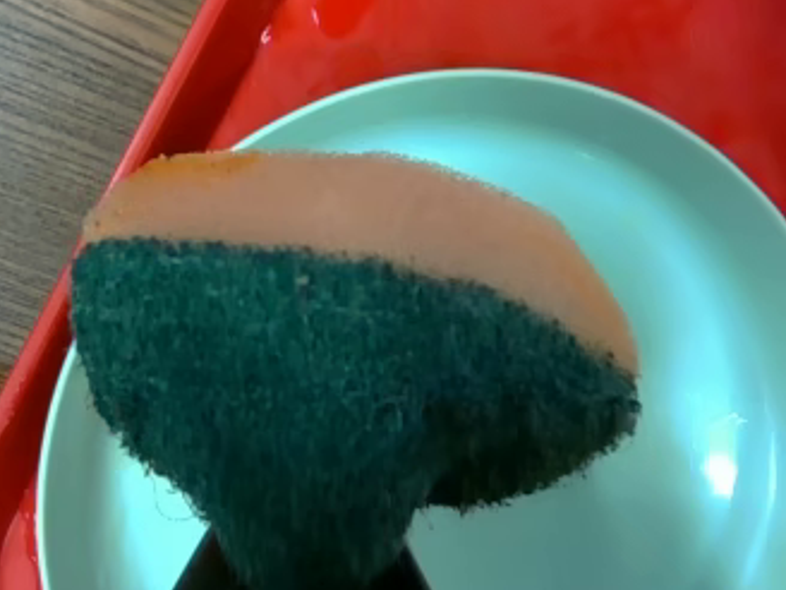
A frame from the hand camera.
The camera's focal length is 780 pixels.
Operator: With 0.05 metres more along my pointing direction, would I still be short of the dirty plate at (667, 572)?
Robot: yes
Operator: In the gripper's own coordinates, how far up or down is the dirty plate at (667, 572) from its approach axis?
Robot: down by 0.087 metres
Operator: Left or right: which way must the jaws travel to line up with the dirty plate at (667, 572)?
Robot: right
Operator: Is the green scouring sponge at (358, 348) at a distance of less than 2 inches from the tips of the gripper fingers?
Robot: yes
